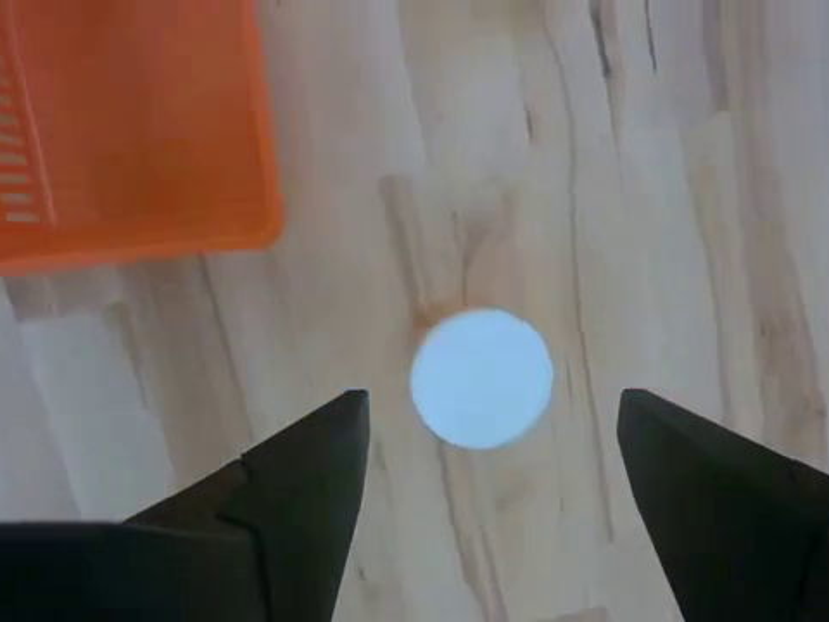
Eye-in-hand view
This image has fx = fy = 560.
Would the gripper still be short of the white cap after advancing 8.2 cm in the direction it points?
No.
